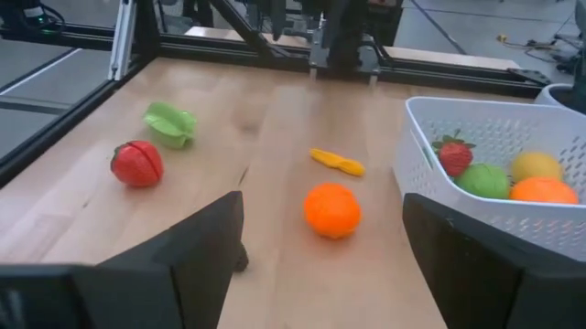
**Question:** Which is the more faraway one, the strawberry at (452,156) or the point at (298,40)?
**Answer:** The point at (298,40).

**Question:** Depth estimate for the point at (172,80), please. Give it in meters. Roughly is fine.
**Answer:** 0.49 meters.

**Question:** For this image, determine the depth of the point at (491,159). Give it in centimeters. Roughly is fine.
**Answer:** 36 centimeters.

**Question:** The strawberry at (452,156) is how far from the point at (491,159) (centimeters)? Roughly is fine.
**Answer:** 8 centimeters.

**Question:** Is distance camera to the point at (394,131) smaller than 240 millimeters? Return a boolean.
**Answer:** False

